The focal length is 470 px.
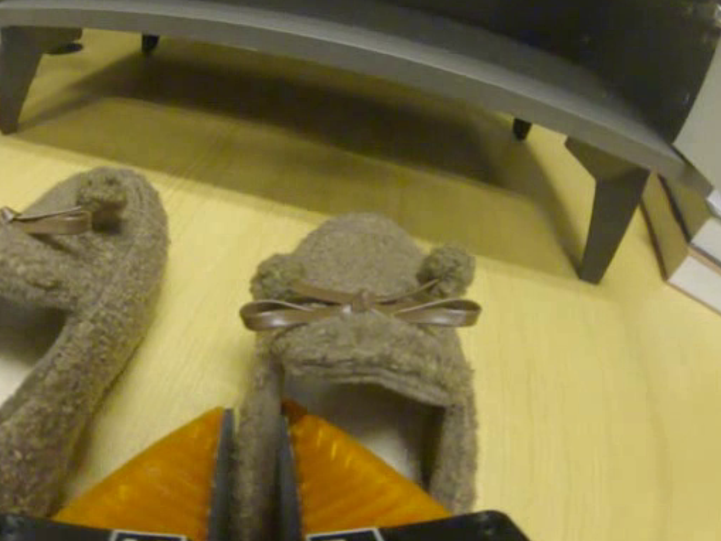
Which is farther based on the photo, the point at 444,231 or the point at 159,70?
the point at 159,70

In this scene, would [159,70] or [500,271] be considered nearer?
[500,271]

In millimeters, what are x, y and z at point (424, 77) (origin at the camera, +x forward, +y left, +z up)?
(192, -34, 99)

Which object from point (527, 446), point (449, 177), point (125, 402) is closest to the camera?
point (125, 402)

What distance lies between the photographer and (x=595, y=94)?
266 millimetres

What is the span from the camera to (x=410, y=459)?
14.5cm

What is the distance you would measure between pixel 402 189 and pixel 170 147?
17.0 centimetres

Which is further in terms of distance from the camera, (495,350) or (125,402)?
(495,350)

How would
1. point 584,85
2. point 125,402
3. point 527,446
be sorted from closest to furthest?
point 125,402, point 527,446, point 584,85

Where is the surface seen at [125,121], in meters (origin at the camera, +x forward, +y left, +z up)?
(0.297, 0.177, 0.131)

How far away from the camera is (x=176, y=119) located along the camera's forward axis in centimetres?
31.6

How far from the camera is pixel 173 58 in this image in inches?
16.37

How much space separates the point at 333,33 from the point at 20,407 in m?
0.217

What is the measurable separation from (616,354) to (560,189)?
8.25 inches

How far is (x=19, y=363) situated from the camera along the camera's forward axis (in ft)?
0.369

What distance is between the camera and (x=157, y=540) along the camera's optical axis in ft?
0.208

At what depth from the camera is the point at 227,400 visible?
0.167 metres

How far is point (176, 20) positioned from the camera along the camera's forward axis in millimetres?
175

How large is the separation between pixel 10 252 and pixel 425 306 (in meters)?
0.127

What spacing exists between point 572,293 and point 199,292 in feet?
0.798

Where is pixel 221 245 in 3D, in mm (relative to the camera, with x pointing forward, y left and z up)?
(229, 72, 14)

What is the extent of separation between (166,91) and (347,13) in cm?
19.5

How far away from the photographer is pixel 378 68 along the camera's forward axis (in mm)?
190
